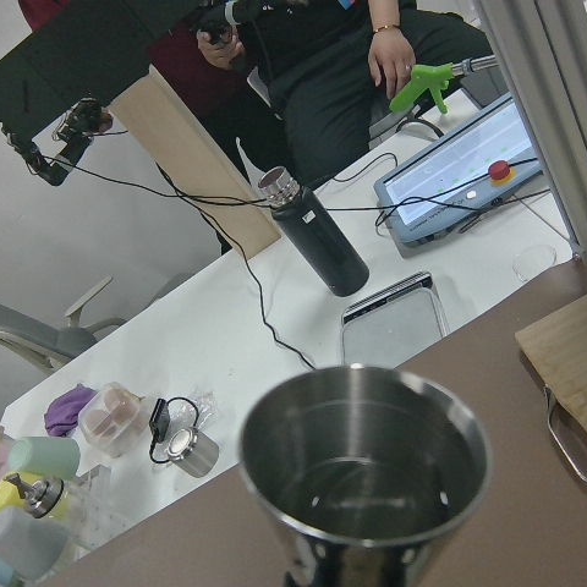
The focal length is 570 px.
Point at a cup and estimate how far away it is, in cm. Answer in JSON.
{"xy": [367, 461], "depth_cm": 24.0}
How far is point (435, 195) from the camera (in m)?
0.899
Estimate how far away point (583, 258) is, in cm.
52.9
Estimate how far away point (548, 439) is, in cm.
45.1
